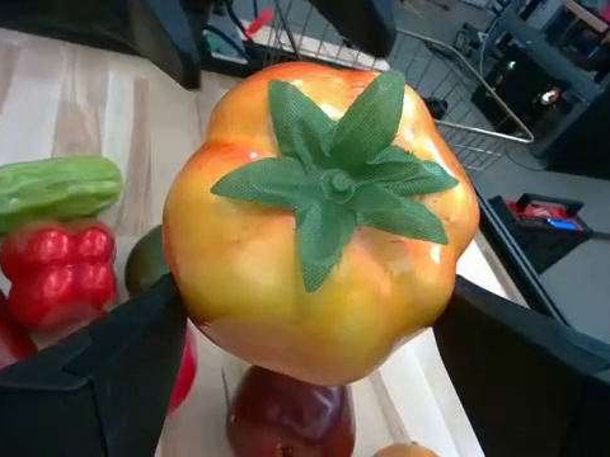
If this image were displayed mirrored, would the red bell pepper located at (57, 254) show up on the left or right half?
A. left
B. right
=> B. right
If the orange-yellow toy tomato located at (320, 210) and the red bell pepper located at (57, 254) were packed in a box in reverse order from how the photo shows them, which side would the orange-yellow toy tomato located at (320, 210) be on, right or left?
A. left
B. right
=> A. left
